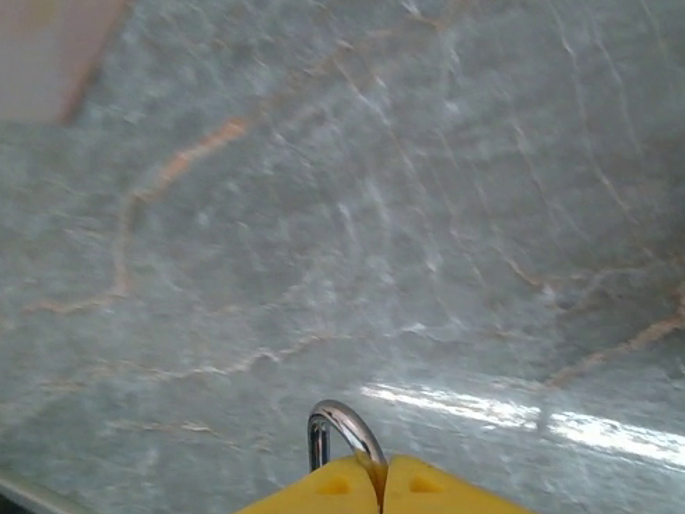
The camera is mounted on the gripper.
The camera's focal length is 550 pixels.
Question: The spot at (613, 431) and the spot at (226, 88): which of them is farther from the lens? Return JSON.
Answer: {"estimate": "spot at (226, 88)"}

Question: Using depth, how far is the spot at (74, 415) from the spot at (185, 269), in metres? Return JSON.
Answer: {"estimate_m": 0.129}

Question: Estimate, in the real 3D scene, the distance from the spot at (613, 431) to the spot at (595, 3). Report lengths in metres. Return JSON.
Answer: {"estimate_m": 0.110}

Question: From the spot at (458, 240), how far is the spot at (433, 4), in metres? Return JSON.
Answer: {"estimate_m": 0.067}

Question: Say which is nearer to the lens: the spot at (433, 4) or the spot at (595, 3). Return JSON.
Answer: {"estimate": "spot at (595, 3)"}

